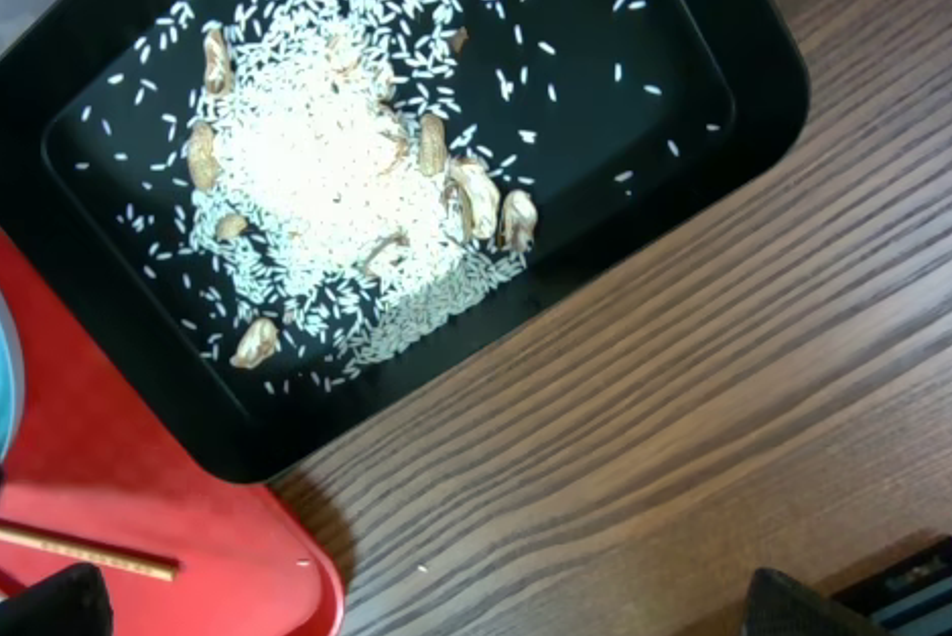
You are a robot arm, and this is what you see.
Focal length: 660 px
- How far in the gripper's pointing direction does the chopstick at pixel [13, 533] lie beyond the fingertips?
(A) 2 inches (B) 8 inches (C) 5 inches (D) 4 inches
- (B)
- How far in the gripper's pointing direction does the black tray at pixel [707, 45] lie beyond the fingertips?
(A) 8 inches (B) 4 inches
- (A)
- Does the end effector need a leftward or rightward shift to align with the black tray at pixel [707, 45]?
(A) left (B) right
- (B)
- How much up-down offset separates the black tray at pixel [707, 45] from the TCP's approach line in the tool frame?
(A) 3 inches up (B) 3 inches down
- (A)
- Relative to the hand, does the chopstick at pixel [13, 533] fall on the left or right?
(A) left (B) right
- (A)
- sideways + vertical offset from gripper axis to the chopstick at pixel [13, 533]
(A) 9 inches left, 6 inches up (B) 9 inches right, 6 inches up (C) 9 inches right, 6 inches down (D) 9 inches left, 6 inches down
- (D)
